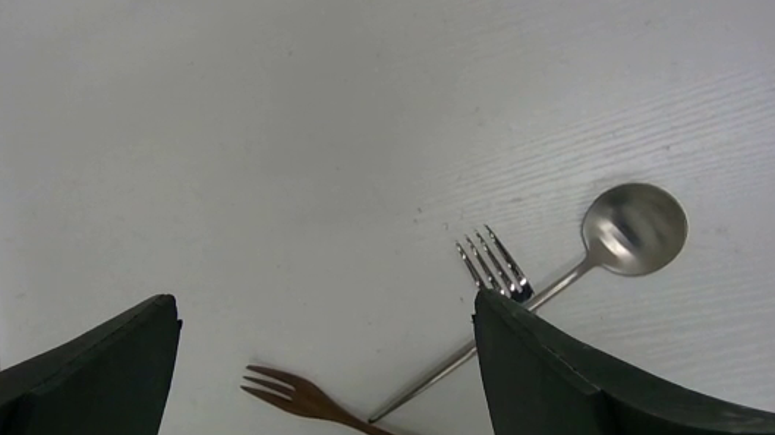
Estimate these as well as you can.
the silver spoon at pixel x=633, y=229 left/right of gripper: right
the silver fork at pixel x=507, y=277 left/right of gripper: right
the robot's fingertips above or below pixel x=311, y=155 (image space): below
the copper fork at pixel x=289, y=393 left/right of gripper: left
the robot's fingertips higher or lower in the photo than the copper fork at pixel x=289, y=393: higher
